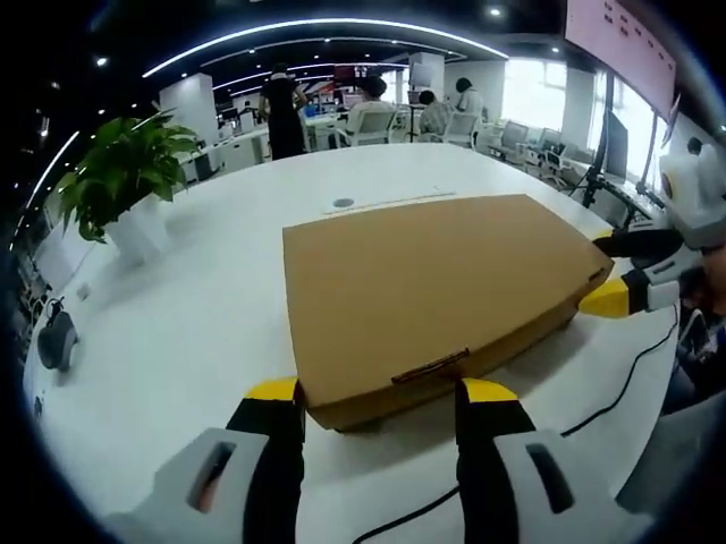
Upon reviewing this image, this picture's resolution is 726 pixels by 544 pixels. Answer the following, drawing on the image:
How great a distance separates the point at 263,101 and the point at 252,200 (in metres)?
2.364

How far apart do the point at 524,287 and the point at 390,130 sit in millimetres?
2605

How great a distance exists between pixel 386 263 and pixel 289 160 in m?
0.832

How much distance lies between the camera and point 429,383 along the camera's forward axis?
11.1 cm

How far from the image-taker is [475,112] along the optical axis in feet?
7.837

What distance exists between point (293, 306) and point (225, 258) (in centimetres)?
27.9

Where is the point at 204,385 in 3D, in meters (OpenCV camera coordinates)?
(-0.167, 0.106, 0.170)

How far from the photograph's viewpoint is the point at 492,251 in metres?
0.161

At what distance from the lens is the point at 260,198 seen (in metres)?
0.501

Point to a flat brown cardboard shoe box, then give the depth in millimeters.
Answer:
(431, 283), 138 millimeters

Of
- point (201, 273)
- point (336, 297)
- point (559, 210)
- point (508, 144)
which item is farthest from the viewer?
point (508, 144)

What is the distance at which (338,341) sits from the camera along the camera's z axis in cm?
11.2

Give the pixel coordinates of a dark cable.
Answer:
(630, 375)

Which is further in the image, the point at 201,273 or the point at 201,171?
the point at 201,171

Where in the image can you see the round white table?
(204, 330)

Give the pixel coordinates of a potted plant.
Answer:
[119, 176]

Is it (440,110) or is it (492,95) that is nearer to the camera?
(440,110)

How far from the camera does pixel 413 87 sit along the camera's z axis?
265.1 cm

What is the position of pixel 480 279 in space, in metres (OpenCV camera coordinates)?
(0.065, 0.002, 0.140)

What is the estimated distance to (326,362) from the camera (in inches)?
4.12

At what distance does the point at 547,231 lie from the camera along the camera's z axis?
0.606 feet
